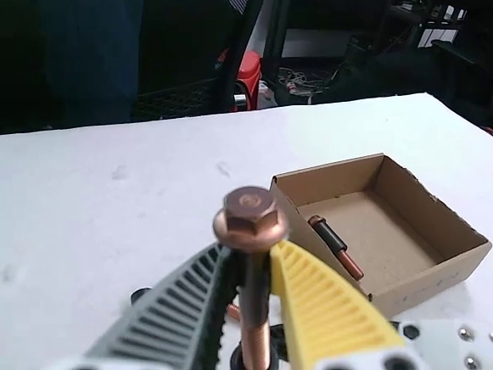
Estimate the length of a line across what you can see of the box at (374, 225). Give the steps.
True size ≈ 20.7 cm
Opposite edges: (304, 169), (450, 286)
Size in the image = √((450 - 304)² + (286 - 169)²) = 187 px
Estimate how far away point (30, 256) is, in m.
0.376
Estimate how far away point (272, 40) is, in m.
2.354
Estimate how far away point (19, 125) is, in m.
0.671
